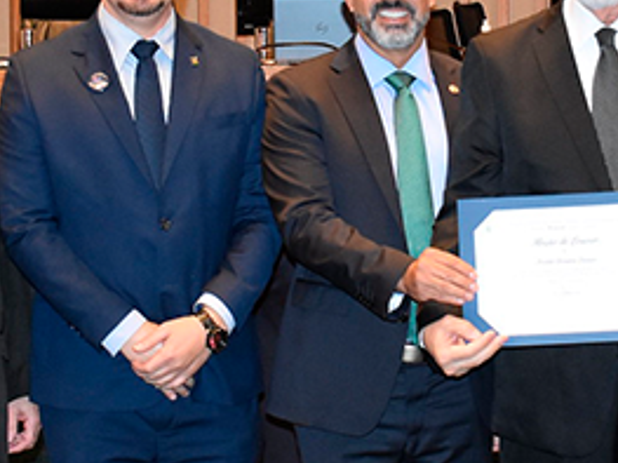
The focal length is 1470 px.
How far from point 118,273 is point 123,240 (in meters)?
0.06

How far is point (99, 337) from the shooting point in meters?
2.56

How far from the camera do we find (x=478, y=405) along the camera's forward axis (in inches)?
100

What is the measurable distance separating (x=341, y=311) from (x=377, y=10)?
558 mm

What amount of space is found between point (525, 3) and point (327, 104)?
16.2ft

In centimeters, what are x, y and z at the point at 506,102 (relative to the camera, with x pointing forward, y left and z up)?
(243, -33, 22)

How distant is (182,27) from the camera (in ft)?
9.20

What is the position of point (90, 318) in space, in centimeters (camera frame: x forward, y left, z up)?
(255, 37, -15)

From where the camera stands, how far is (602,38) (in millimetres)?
2416

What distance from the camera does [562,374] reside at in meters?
2.34

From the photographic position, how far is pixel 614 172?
7.83 feet

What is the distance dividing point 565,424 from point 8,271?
1.09m

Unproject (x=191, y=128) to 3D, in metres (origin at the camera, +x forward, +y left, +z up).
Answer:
(2.68, 0.21, 0.19)

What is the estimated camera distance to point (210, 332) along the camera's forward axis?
2.59 m

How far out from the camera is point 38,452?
3784mm

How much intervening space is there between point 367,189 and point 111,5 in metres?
0.59

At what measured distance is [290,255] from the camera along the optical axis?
2638 mm

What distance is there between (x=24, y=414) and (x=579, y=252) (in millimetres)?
1130
